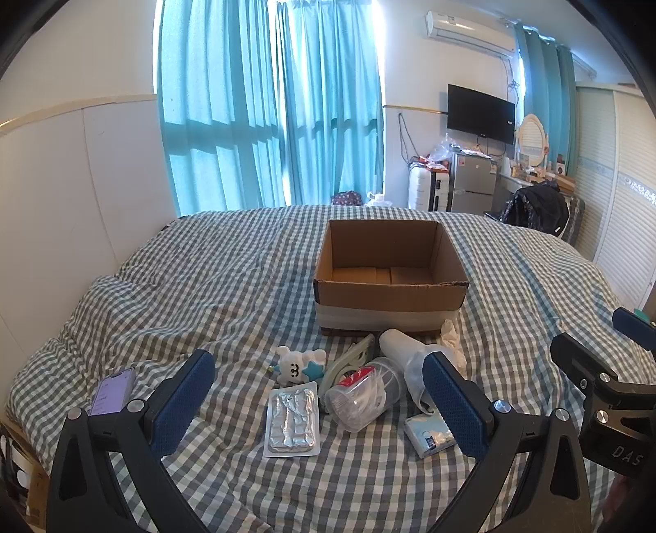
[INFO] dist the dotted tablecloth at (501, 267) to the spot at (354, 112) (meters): can't see any dotted tablecloth
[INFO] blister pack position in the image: (291, 418)
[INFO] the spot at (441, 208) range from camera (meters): 1.777
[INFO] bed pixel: (204, 287)
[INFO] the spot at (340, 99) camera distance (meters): 1.884
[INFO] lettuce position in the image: not in frame
